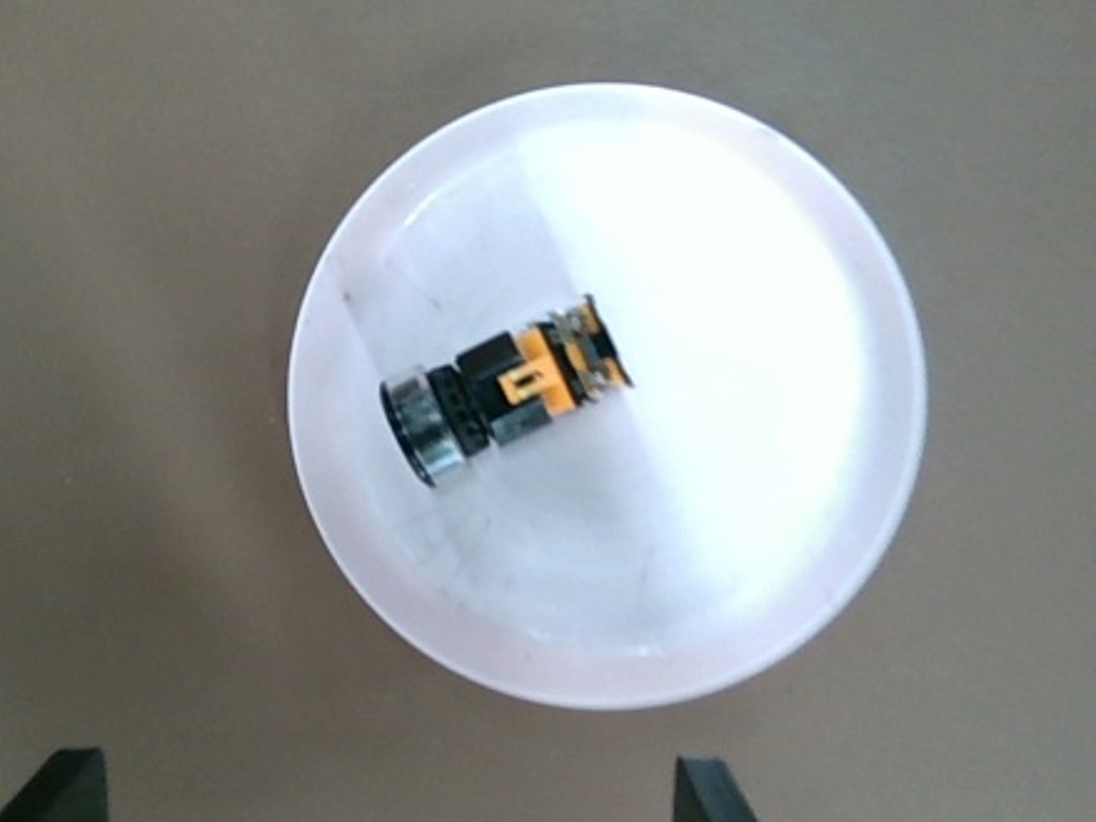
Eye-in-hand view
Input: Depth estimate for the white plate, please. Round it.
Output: About 0.30 meters
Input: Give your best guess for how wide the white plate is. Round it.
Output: About 0.19 meters
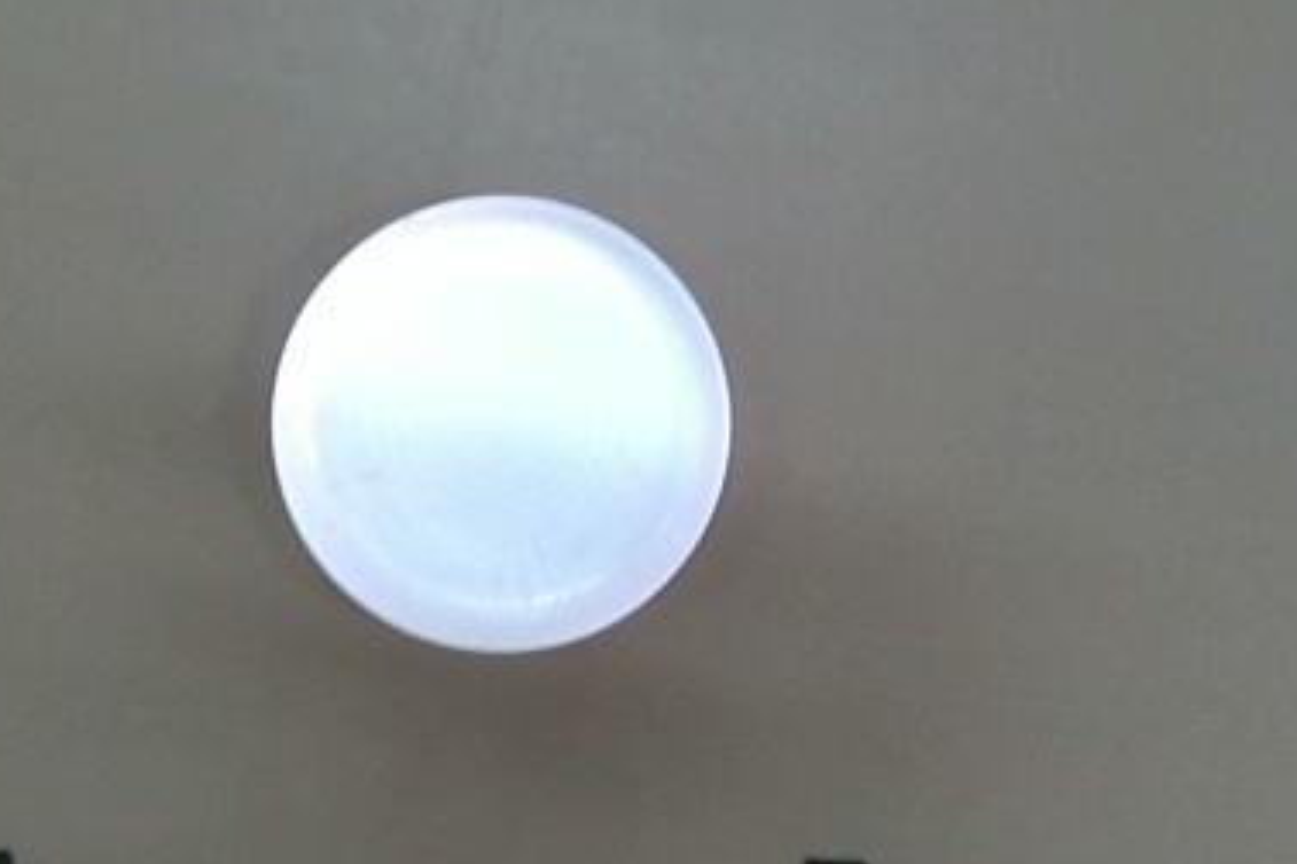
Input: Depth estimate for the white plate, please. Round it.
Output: About 0.55 meters
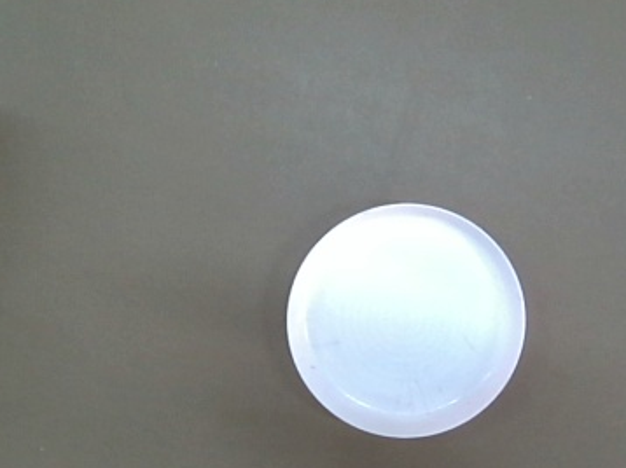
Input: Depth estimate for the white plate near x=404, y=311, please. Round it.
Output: About 0.54 meters
